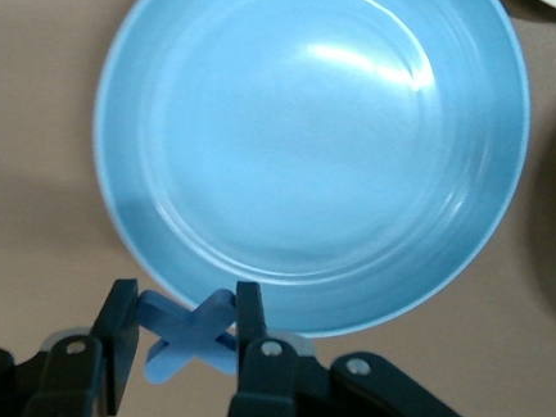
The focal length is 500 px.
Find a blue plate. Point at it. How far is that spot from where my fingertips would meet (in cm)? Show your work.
Where the fingertips would meet: at (185, 324), depth ≈ 16.4 cm
Blue plate: at (311, 131), depth ≈ 24.3 cm
Ahead = object depth − fingertip depth = 24.3 − 16.4 = 7.9 cm
Right of the fingertips ≈ 5.6 cm
Down from the fingertips ≈ -6.5 cm
Total distance = √(ahead² + right² + down²) = √(7.9² + 5.6² + (-6.5)²) = 11.7 cm
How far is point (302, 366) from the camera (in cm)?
12.0
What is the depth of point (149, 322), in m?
0.152
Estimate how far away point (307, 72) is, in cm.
23.7
